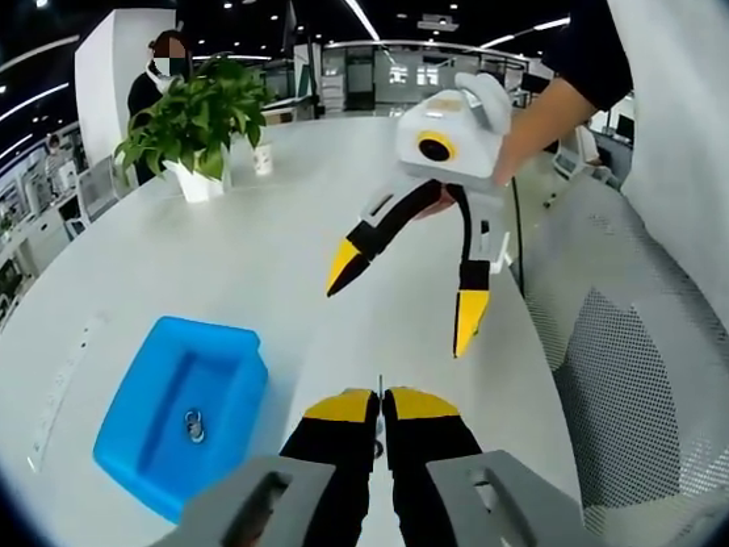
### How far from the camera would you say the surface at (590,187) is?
~23.2 cm

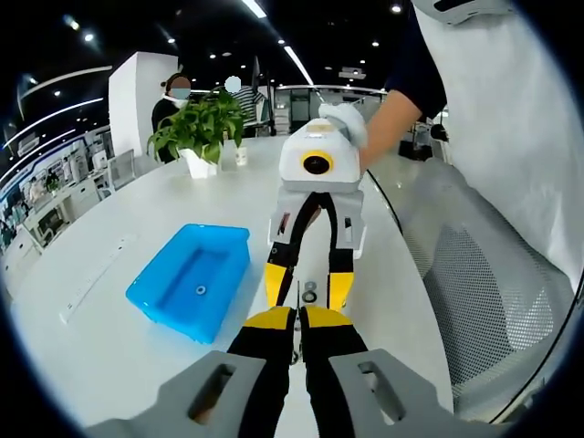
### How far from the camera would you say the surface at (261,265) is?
~28.4 cm

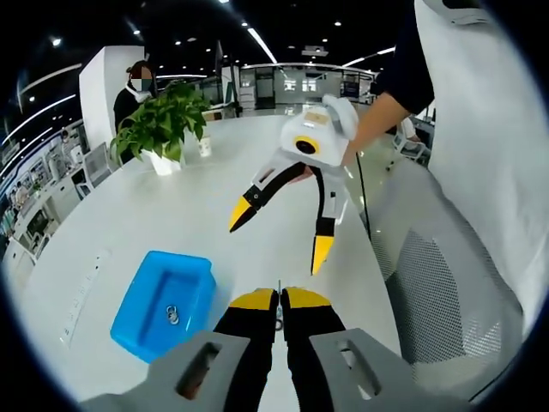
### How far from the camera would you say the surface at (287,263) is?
~28.5 cm

